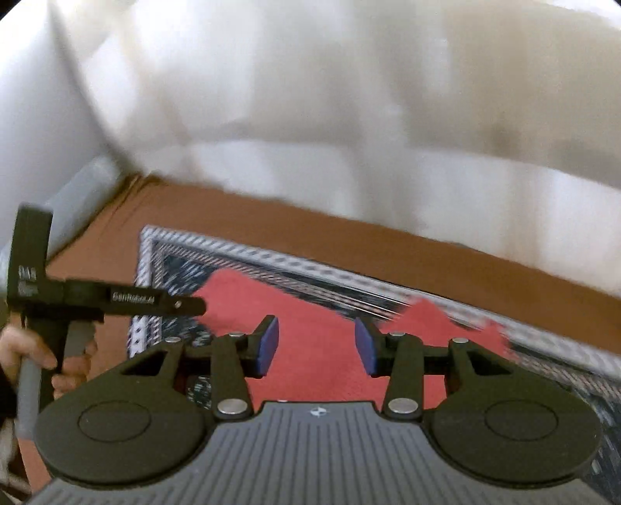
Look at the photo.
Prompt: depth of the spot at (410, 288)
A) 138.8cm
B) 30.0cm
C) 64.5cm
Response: B

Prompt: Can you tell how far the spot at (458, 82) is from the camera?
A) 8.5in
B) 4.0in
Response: A

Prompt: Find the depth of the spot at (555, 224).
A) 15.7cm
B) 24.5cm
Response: B

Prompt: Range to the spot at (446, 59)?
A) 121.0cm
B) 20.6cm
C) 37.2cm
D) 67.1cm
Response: B

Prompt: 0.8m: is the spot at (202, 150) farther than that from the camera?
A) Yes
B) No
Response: B

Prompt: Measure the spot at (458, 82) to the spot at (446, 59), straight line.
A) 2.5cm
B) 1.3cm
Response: A

